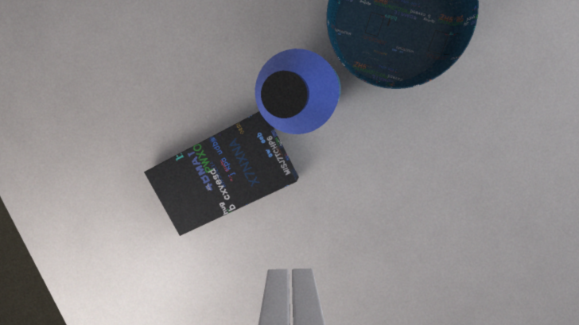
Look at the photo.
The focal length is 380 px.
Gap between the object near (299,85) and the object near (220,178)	2.7 cm
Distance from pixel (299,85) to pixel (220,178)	23.9 cm
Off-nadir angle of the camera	14°
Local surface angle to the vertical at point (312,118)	27°
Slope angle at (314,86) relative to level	63°
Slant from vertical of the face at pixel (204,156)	90°
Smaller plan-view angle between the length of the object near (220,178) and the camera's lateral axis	27°
